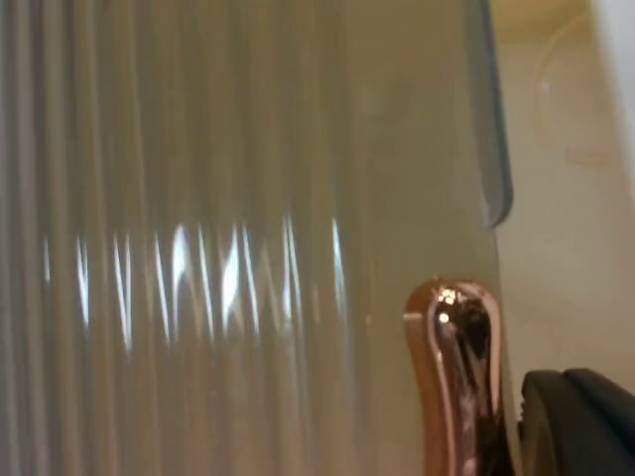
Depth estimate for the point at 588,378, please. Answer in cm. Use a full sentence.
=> The point at 588,378 appears at a camera distance of 11.2 centimetres.
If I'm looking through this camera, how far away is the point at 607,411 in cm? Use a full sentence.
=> Seen from the camera, the point at 607,411 lies at a depth of 9.9 centimetres.
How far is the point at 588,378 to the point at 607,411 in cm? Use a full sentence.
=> The actual distance between the point at 588,378 and the point at 607,411 is close to 1.3 centimetres.
